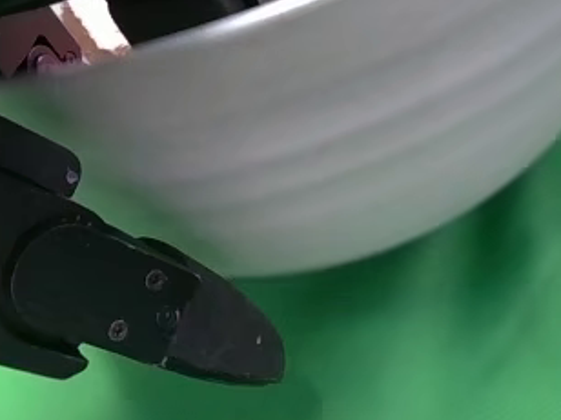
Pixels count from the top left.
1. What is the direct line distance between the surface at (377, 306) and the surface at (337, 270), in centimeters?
1.6 centimeters or so.
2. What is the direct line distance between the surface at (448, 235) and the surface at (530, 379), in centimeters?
4.5 centimeters or so.
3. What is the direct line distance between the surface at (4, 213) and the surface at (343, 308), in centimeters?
9.8 centimeters or so.
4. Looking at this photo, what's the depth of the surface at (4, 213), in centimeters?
Around 10.0 centimeters.
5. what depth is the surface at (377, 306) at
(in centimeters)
The camera is 17.6 centimeters from the surface at (377, 306).
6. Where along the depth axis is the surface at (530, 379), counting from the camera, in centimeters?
It's roughly 15.3 centimeters from the lens.
